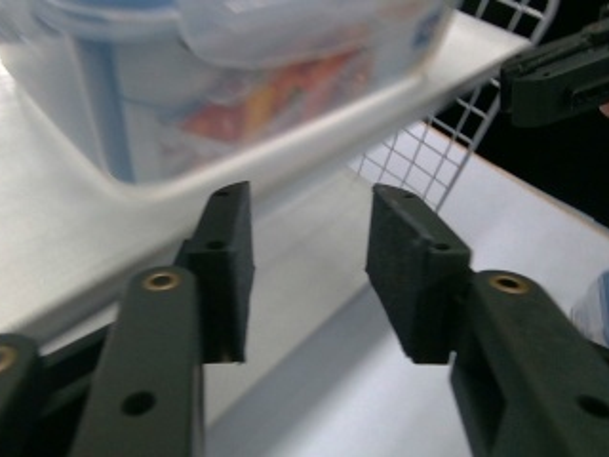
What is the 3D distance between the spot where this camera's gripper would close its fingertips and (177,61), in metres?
0.06

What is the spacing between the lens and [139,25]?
0.10 meters

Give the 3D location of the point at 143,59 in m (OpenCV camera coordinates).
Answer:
(-0.041, -0.043, 0.104)

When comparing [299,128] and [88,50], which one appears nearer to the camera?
[88,50]

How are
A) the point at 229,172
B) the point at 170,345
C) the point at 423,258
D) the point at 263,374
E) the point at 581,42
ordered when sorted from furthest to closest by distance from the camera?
the point at 263,374
the point at 581,42
the point at 229,172
the point at 423,258
the point at 170,345

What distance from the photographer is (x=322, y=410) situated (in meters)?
0.30

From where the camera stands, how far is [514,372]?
0.06 meters

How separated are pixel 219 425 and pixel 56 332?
8.37 inches

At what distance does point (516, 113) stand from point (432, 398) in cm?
22.3

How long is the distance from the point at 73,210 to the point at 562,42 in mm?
217

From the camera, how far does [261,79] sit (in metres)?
0.14

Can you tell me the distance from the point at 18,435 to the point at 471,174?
0.53 metres

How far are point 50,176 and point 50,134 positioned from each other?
29 millimetres

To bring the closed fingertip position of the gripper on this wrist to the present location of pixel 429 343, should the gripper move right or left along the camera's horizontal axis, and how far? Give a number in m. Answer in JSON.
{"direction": "right", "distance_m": 0.023}

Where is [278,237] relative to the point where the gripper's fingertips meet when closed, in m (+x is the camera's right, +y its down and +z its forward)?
(-0.028, 0.006, 0.270)

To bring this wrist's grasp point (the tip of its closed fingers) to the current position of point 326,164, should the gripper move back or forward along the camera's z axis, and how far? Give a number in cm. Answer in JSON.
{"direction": "forward", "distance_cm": 6.2}

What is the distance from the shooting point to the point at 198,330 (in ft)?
0.22

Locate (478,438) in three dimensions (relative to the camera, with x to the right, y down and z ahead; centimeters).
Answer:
(2.9, 3.6, 7.1)

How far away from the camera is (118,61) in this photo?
9.9 centimetres

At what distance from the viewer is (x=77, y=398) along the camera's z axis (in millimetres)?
62

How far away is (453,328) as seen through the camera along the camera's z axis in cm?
8.7

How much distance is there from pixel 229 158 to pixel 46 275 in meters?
0.08

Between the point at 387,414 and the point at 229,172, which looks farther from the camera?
the point at 387,414

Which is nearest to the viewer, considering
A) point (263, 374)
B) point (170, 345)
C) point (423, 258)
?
point (170, 345)

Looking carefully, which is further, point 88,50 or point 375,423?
point 375,423

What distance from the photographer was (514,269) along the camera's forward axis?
422 millimetres

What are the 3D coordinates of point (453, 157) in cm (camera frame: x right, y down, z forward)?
(18.4, -8.8, 52.1)
